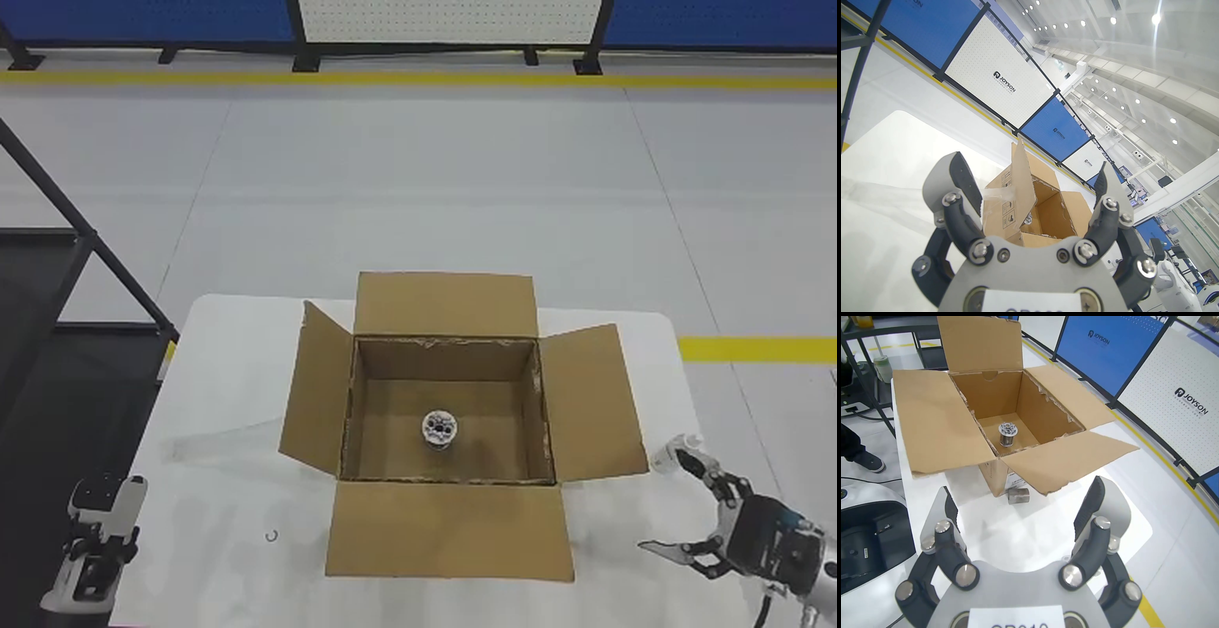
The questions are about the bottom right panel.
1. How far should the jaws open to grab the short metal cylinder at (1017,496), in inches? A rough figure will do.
2 in
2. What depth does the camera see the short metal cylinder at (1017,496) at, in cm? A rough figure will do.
35 cm
